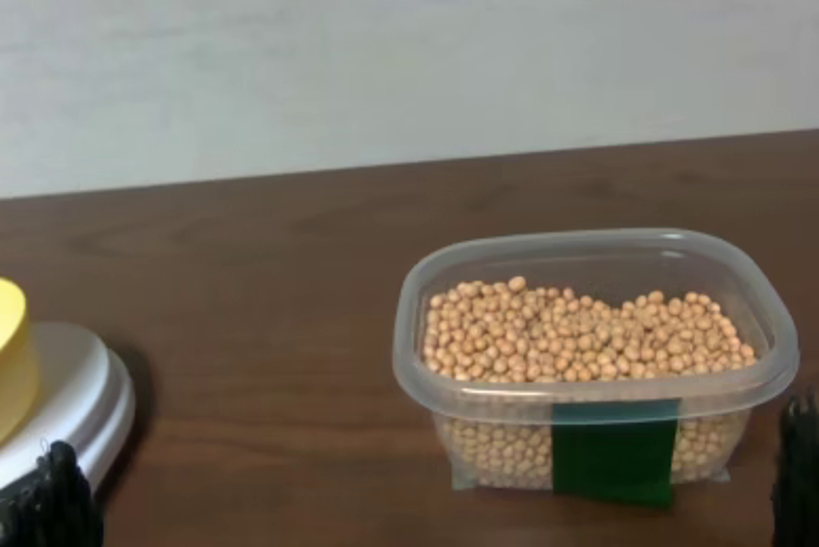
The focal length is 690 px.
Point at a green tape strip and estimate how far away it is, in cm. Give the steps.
Pixel: (613, 457)
Edges: (554, 453), (672, 453)
Span in pixels = 672 - 554 = 118 px
True span: about 4.6 cm
Depth = focal length * true span / span in pixels = 690 * 4.6 / 118 = 26.9 cm
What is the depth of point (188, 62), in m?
0.59
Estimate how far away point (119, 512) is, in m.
0.32
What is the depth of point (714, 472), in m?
0.29
